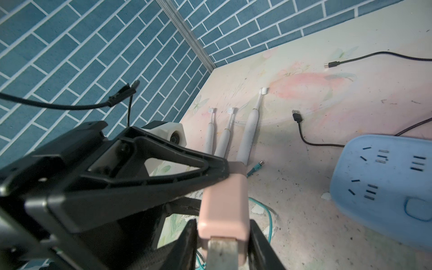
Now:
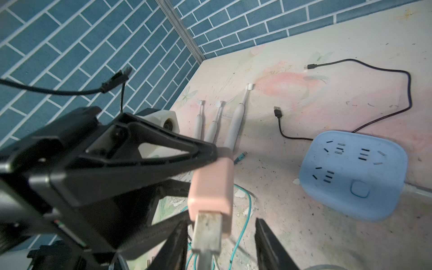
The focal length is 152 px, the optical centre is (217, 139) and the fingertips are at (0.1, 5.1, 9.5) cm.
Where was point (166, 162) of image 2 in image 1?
[174, 180]
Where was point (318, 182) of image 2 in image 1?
[357, 199]
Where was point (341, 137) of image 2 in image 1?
[382, 142]
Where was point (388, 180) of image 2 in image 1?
out of view
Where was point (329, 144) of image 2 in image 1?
[367, 151]
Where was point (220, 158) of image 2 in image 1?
[233, 174]
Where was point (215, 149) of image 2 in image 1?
[227, 165]
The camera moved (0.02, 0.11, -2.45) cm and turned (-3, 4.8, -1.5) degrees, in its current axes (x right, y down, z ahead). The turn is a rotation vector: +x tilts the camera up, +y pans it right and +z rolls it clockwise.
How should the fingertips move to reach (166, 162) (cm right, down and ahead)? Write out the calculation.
Match in image 1: (174, 180)
Lens distortion: small
With the camera's turn undone = (174, 180) rotated by (3, -4.8, 1.5) degrees = (160, 171)
Disparity in y = 171 - 162 = 9 px, too small to triangulate
Estimated depth ~ 9.4 cm
Right of the camera = (x - centre x) * depth / focal length = (166 - 217) * 9.4 / 152 = -3.2 cm
Down from the camera = (y - centre y) * depth / focal length = (162 - 139) * 9.4 / 152 = 1.4 cm
Offset = (right, down, depth) - fingertips = (-3.2, 1.4, 9.4) - (0.1, 5.1, 9.5) = (-3.3, -3.7, -0.1) cm
Between the fingers? no
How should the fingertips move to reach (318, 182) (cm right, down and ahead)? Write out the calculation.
Match in image 1: (357, 199)
Lens distortion: small
With the camera's turn undone = (357, 199) rotated by (3, -4.8, 1.5) degrees = (332, 189)
Disparity in x = 332 - 318 = 14 px
Pixels from centre = 332 - 217 = 115 px
Depth = (focal length * move right - pixels from centre * move ahead) / disparity = (152 * 0.02 - 115 * (-2.45)) / 14 = (3.04 - (-281.75)) / 14 = 284.79 / 14 = 20.3 cm
Right of the camera ~ 13.4 cm
Down from the camera ~ 5.3 cm
Offset = (right, down, depth) - fingertips = (13.4, 5.3, 20.3) - (0.1, 5.1, 9.5) = (13.3, 0.2, 10.8) cm
Between the fingers? no
